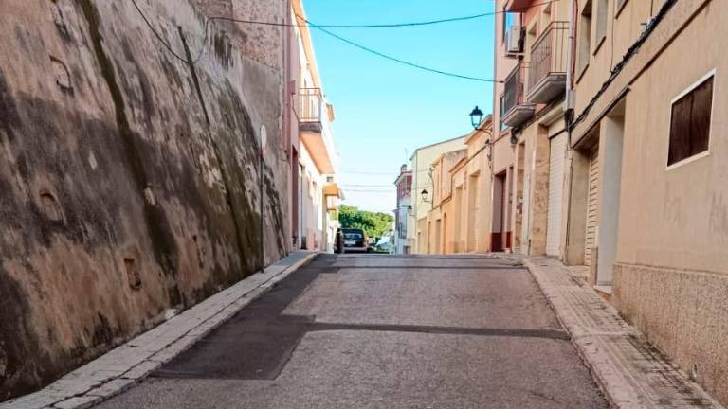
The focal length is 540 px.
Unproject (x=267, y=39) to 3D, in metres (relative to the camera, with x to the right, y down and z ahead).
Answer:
(-2.54, -4.36, 14.15)

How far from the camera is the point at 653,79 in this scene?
576cm

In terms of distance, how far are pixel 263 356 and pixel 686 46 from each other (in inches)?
189

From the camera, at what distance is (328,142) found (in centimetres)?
2330

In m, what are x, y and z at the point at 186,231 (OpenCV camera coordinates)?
(-2.28, 0.35, 6.88)

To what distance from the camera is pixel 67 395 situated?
377cm

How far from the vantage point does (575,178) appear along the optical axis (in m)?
10.5

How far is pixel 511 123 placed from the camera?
1558 cm

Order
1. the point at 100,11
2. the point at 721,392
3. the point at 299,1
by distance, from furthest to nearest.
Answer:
the point at 299,1 > the point at 100,11 > the point at 721,392

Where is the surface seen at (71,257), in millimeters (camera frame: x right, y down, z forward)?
(-2402, 440, 4406)

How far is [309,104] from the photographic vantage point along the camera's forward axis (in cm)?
1964

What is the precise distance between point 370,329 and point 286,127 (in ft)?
30.9

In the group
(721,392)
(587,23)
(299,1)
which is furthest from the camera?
(299,1)

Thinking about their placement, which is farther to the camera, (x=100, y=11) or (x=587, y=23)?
(x=587, y=23)

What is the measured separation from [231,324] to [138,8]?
4424 mm

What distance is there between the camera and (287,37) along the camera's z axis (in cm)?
1519

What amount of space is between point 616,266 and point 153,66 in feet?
21.5

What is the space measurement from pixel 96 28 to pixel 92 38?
8.0 inches

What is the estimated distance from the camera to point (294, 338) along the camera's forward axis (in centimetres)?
580

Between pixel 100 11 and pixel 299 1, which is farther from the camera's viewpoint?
pixel 299 1

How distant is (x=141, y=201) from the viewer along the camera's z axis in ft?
19.4

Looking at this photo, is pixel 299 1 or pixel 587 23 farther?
pixel 299 1

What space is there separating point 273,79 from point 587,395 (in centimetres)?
1117
